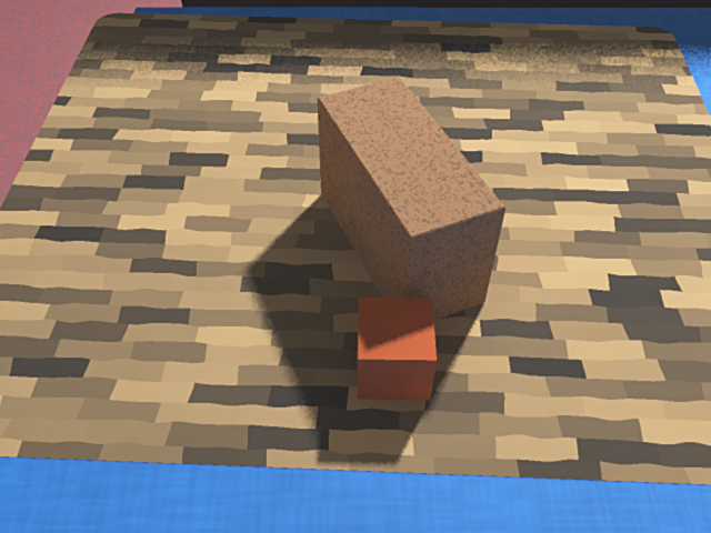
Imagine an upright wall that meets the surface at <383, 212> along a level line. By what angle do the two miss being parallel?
0°

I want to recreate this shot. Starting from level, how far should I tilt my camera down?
49°

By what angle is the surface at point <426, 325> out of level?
0°

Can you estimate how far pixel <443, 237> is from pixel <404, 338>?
5.6 centimeters

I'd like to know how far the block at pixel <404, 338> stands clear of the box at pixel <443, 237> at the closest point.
0.5 centimeters

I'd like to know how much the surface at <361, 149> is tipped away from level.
1°

